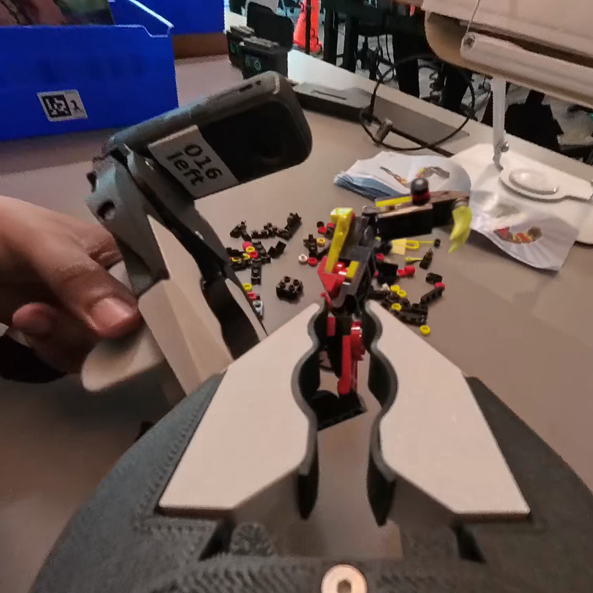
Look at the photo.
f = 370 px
Question: How much distance separates the camera from pixel 293,254 in centimetres? Number only.
Answer: 35.0

Question: What's the z-distance of pixel 543,432 from the camera in centimetres? Number only.
Answer: 21.1

Question: Give me the depth of pixel 195,505. Answer in centimetres. Number only.
Answer: 6.4

Question: Work out how far pixel 163,342 is from pixel 195,505. Answer in centimetres. Number only.
Answer: 8.2

Question: Could you estimate how much farther pixel 229,65 is from the camera than pixel 349,248 in centimetres? Number only.
Answer: 61.7

Question: Measure how much further back pixel 491,285 is relative to pixel 163,342. Answer in centimetres. Number only.
Answer: 18.1

Question: Kindly provide the distance between pixel 491,285 and pixel 349,248. Answer in centimetres. Number only.
Answer: 22.6

